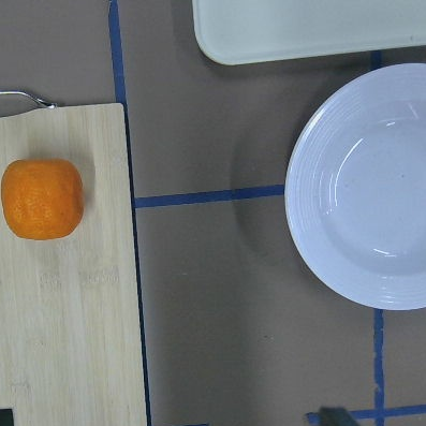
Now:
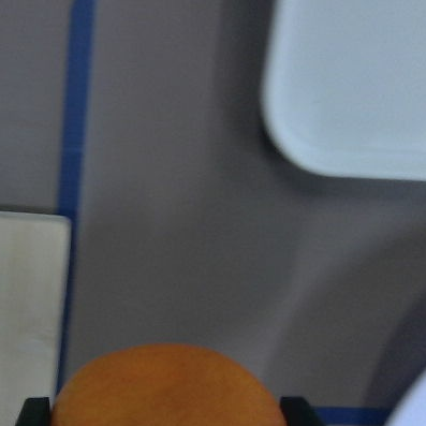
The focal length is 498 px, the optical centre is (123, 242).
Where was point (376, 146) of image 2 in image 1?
[255, 50]
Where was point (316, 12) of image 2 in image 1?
out of view
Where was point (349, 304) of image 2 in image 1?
[262, 129]
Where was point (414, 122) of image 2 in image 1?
[271, 36]
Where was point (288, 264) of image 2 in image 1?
[227, 113]
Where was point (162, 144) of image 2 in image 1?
[159, 65]
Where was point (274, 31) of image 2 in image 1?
[199, 8]
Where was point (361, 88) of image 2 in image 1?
[242, 25]
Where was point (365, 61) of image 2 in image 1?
[242, 14]
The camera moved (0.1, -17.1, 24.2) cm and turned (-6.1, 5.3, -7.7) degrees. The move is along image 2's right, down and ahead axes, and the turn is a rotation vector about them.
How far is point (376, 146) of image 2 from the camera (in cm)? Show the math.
In image 1: (255, 50)
Lens distortion: small
Without the rotation = (255, 50) rotated by (6.1, -5.3, 7.7) degrees = (240, 9)
Shift in y = 9 - 146 = -137 px
Pixels from centre = 9 - 242 = -233 px
Depth = (focal length * move down - pixels from centre * move ahead) / shift = (498 * (-17.1) - (-233) * 24.2) / (-137) = (-8515.8 - (-5638.6)) / (-137) = -2877.2 / (-137) = 21.0 cm
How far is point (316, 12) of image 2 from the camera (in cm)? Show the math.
In image 1: out of view, so can't triangulate
Depth by eye: about 19.3 cm
